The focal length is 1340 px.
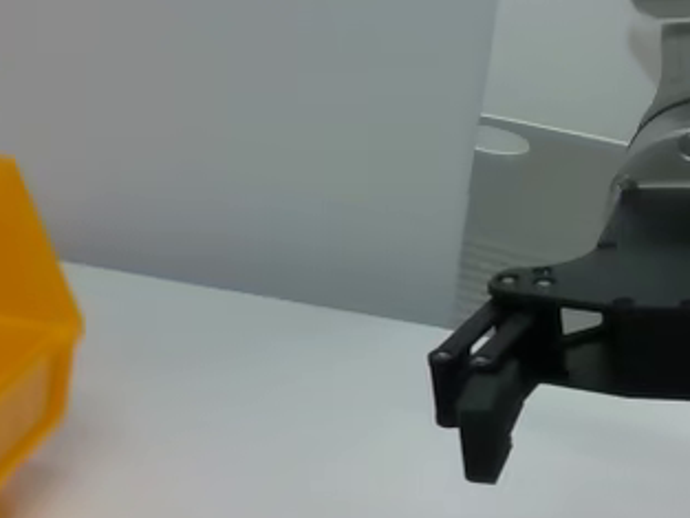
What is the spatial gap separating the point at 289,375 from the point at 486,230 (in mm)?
1068

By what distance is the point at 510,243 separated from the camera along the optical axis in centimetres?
172.4

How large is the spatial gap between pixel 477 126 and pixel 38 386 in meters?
0.448

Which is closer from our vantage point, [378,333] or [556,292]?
[556,292]

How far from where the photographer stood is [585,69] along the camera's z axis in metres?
2.725

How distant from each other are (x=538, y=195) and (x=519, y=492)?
114.7cm

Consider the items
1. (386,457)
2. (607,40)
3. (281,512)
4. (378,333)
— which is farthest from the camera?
(607,40)

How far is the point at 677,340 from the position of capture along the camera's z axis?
1.229ft

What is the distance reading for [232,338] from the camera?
0.724 metres

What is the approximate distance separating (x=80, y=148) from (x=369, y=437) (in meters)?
0.346

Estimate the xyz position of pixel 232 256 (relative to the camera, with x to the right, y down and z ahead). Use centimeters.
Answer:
(-7.4, -0.1, 88.1)

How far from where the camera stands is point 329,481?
0.560 meters

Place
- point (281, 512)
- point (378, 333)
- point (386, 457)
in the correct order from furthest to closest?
1. point (378, 333)
2. point (386, 457)
3. point (281, 512)

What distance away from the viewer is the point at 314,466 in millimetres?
573

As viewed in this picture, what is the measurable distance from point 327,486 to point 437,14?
0.382 metres

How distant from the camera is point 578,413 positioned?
68.6cm

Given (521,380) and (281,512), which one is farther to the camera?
(281,512)

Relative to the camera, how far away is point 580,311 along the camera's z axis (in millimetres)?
391

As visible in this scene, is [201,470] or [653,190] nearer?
[653,190]

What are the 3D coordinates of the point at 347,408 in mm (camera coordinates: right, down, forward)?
(1, 71, 643)

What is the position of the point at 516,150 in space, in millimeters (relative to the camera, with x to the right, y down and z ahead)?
(215, -136, 1683)

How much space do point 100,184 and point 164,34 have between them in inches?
4.24

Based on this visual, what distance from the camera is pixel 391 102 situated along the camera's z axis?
85.4 centimetres
